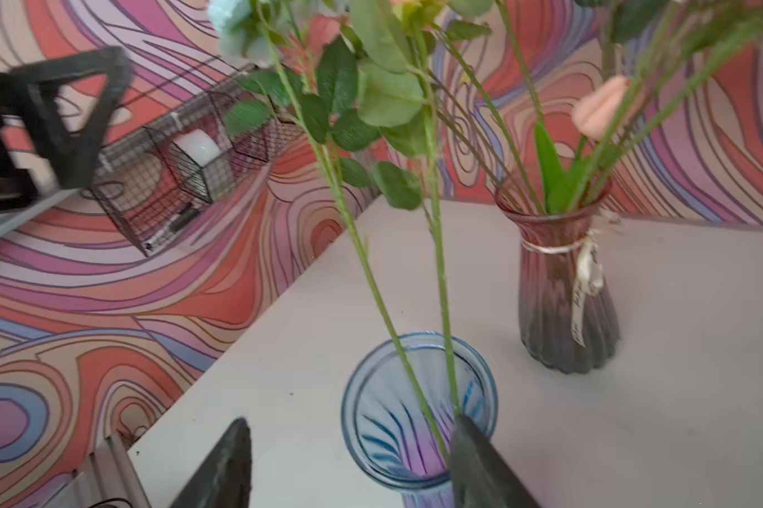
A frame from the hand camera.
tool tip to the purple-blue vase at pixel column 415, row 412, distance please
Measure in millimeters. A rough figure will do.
~207 mm
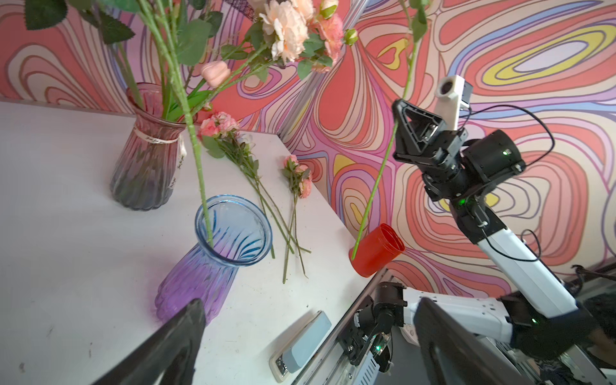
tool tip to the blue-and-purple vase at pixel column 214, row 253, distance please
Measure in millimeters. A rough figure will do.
~173 mm
